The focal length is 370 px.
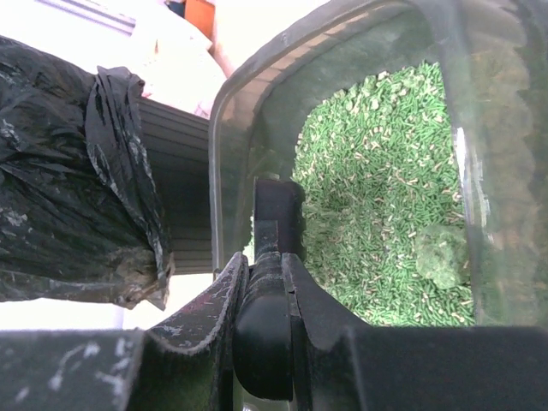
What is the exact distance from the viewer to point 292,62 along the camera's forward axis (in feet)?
0.921

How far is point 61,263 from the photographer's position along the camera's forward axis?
11.63 inches

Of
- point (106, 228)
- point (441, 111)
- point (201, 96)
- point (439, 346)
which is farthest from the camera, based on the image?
point (201, 96)

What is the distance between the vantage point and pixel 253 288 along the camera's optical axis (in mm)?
106

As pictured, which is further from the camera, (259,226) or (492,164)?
(259,226)

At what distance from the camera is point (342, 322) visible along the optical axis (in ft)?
0.260

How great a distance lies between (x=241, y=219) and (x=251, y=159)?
0.184ft

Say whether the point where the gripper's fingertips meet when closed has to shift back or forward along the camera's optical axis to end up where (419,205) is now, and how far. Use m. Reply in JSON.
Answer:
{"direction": "forward", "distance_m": 0.092}

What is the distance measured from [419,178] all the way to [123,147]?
228 mm

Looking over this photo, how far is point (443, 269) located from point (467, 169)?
0.102m

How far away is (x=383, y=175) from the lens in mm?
268

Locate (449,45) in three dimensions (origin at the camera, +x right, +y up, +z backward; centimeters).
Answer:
(6.6, 6.0, -13.7)

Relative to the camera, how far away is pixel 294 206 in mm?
192

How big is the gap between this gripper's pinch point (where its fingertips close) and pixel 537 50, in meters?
0.140

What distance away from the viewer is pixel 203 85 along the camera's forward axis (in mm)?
513

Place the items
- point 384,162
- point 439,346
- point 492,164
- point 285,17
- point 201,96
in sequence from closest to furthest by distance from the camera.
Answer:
point 439,346 < point 492,164 < point 384,162 < point 285,17 < point 201,96

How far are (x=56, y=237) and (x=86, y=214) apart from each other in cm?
2.8

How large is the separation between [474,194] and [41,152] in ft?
0.911

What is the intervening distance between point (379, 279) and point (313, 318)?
0.189 metres

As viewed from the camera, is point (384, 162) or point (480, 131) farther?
point (384, 162)

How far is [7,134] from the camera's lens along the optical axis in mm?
258

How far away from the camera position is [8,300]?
0.312 metres

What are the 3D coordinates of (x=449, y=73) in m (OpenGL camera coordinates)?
(0.066, 0.050, -0.137)

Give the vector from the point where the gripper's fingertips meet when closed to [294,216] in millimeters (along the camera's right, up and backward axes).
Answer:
(12, 16, -41)

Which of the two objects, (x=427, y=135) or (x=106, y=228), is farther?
(x=106, y=228)

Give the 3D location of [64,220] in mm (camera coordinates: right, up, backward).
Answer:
(-160, -12, -284)

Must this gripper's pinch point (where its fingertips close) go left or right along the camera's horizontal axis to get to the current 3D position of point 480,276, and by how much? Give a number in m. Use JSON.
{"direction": "right", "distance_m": 0.076}
